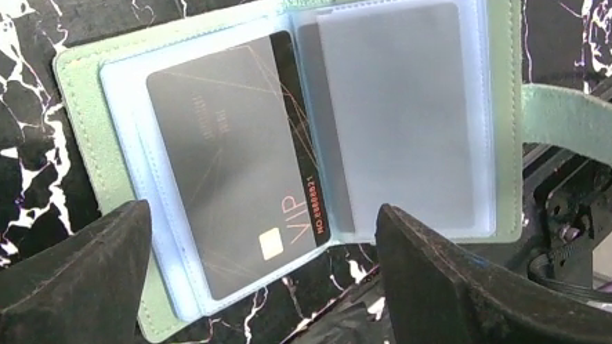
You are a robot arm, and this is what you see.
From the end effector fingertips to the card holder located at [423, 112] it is 7.5 centimetres.
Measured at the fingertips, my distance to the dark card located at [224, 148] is 4.3 centimetres.
